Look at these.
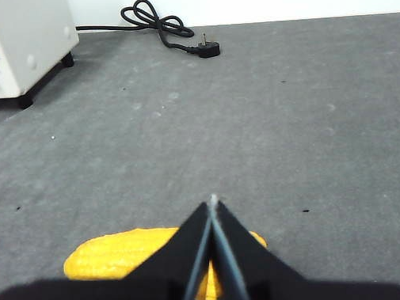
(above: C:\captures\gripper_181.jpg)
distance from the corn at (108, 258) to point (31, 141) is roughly twenty-five centimetres
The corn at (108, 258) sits twenty-two centimetres from the camera.
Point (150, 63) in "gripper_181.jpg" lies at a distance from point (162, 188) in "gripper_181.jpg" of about thirty-two centimetres.
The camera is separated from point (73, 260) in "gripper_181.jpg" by twenty-three centimetres.
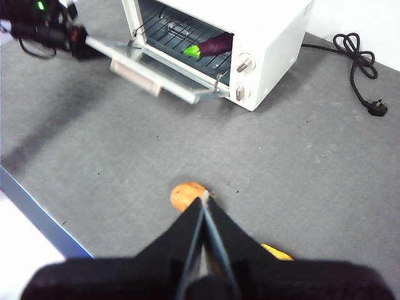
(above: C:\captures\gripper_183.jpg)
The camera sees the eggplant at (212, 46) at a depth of fifty-eight centimetres.
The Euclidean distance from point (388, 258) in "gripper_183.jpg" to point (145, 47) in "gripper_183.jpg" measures sixty-eight centimetres.
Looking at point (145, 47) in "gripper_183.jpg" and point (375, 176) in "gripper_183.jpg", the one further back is point (145, 47) in "gripper_183.jpg".
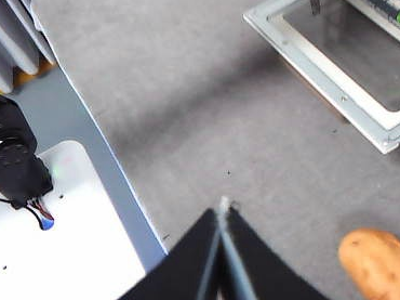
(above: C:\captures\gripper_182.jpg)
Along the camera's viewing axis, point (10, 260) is sixty-one centimetres out.
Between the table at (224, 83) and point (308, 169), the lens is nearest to point (308, 169).
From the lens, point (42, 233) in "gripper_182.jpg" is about sixty-two centimetres away.
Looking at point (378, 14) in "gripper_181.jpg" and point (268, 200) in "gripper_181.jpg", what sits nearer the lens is point (268, 200) in "gripper_181.jpg".
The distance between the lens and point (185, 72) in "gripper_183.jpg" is sixty-eight centimetres.
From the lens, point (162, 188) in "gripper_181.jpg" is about thirty-three centimetres away.
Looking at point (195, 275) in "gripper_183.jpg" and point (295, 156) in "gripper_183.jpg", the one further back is point (295, 156) in "gripper_183.jpg".
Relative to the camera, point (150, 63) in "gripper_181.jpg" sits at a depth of fifty-eight centimetres.
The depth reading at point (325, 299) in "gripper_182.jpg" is eight centimetres.
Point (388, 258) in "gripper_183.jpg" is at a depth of forty-nine centimetres.
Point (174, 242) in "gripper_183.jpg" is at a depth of nine centimetres.
